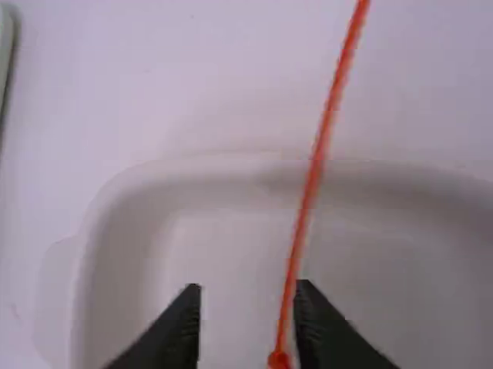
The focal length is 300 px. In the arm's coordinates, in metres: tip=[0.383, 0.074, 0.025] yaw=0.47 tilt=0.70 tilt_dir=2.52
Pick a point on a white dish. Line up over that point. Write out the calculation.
White dish: pixel (399, 251)
Spot straight below the gripper: (292, 275)
Error right in the image: about 0.049 m
Error up in the image: about 0.012 m
Image right, in the arm's axes = (cos(yaw), sin(yaw)) = (cos(0.47), sin(0.47)) = (0.892, 0.453)
Image up, in the arm's axes = (-sin(yaw), cos(yaw)) = (-0.453, 0.892)
Move = error right * image right + error up * image up = 0.049 * (0.892, 0.453) + 0.012 * (-0.453, 0.892) = (0.038, 0.033) m
New position = tip + move = (0.383, 0.074) + (0.038, 0.033) = (0.421, 0.107) m
Distance to move = sqrt(0.038^2 + 0.033^2) = 0.050 m
Lined up already (within 0.02 m)? 0.050 >= 0.02, so no
